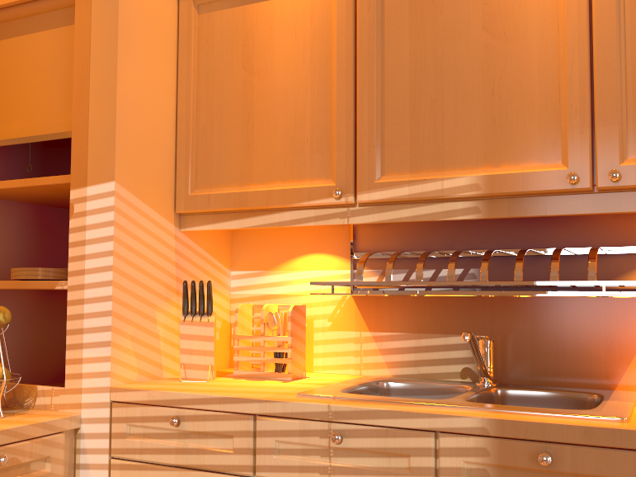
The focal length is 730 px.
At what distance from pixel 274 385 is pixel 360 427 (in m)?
0.43

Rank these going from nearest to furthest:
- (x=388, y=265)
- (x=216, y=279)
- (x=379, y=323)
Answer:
1. (x=388, y=265)
2. (x=379, y=323)
3. (x=216, y=279)

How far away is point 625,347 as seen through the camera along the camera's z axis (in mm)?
1963

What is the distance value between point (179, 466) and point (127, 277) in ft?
1.76

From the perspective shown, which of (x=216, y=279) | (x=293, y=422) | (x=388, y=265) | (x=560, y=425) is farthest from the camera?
(x=216, y=279)

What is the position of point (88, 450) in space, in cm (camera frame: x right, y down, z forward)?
(-62, 58, 197)

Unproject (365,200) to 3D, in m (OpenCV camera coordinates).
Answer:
(0.13, -0.10, 1.96)

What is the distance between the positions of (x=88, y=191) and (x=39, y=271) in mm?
340

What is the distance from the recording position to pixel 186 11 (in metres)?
2.26

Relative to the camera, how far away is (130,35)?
208 cm

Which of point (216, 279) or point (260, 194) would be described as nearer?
point (260, 194)

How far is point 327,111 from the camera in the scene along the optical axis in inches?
80.3

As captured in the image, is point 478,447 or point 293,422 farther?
point 293,422

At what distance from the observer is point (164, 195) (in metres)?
2.19

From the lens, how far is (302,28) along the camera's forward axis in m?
2.09

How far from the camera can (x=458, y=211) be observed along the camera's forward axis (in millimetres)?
1882

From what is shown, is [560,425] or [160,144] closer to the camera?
[560,425]

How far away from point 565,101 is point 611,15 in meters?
0.22

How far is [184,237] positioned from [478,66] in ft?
3.34

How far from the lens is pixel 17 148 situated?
2571mm

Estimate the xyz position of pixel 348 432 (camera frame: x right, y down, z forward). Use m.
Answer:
(0.07, 0.44, 1.65)

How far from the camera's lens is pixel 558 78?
1777 mm

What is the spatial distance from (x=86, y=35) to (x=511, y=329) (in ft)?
4.85
